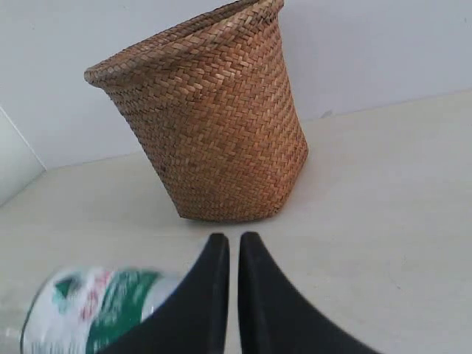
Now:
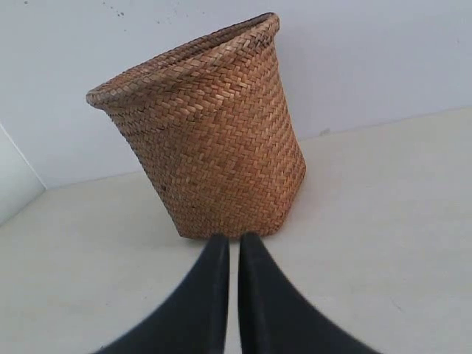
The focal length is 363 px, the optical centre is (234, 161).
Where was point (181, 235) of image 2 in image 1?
[180, 216]
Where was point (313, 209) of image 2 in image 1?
[314, 191]
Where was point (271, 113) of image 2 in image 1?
[273, 93]
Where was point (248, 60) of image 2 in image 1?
[250, 38]
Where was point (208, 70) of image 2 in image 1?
[208, 47]
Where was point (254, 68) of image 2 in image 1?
[256, 46]
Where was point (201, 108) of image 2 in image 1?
[201, 88]
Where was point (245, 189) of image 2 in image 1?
[245, 171]
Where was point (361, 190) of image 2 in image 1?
[362, 173]
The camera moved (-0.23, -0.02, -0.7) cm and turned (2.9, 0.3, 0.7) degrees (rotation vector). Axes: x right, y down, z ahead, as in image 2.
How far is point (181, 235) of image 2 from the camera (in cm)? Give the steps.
In image 1: (180, 216)
Lens distortion: small
With the camera's turn undone = (180, 216) rotated by (-2.9, -0.3, -0.7) degrees = (178, 236)
Shift in x = 178 - 181 = -3 px, too small to triangulate
Depth by eye ≈ 52.5 cm
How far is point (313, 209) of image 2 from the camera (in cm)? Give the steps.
In image 1: (314, 191)
Lens distortion: small
With the camera's turn undone = (314, 191) rotated by (-2.9, -0.3, -0.7) degrees = (313, 209)
Shift in x = 313 - 313 = 0 px, too small to triangulate
Depth by eye ≈ 46.4 cm
